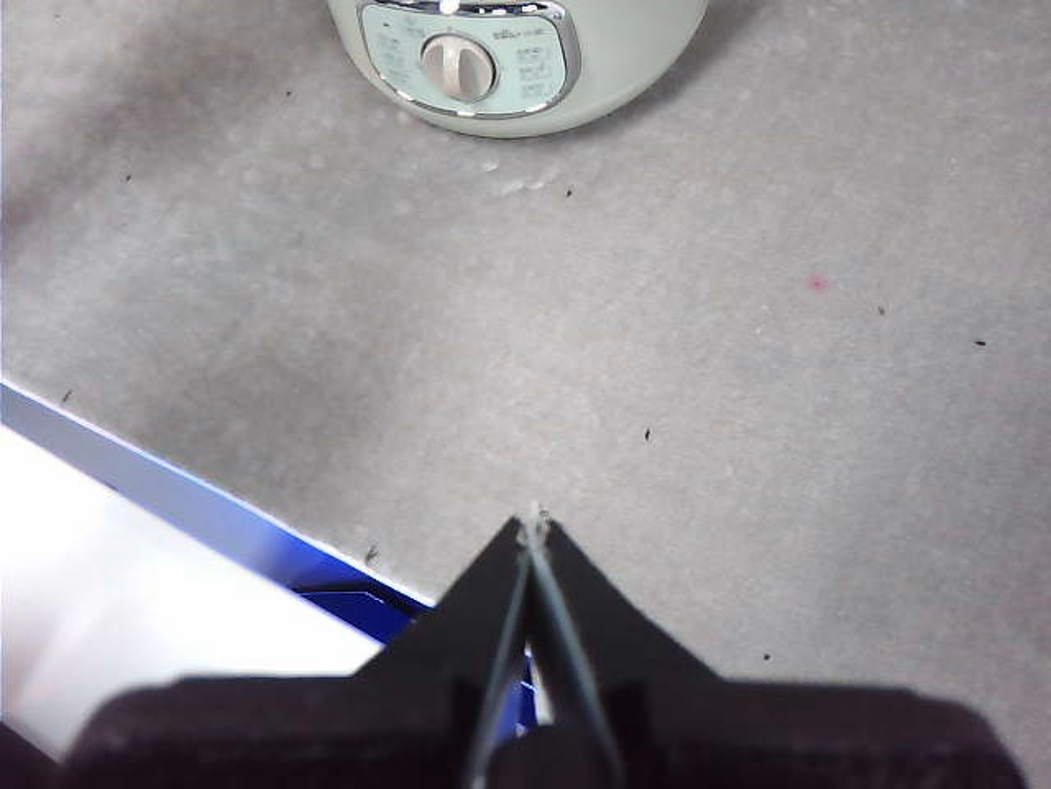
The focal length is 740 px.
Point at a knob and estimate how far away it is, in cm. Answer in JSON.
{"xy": [457, 64], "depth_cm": 38.4}
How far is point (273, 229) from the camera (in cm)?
47.5
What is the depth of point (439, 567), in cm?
38.9
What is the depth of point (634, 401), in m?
0.410
